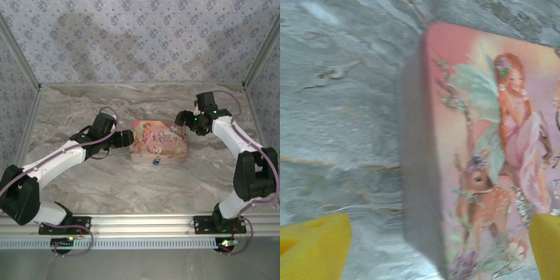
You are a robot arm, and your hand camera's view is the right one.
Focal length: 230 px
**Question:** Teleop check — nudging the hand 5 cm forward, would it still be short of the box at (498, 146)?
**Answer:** Yes.

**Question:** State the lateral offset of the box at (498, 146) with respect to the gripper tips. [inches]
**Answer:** Right: 1.7 in.

